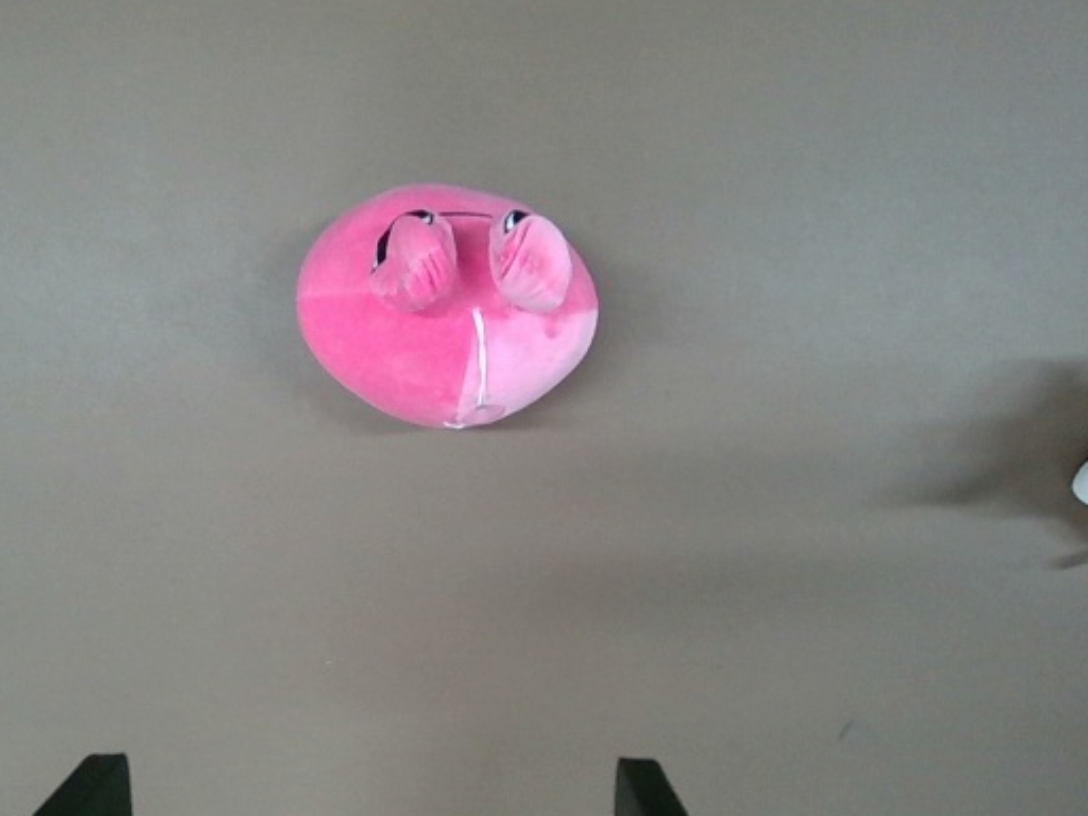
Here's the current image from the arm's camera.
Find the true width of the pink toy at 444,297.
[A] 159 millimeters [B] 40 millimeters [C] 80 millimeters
[A]
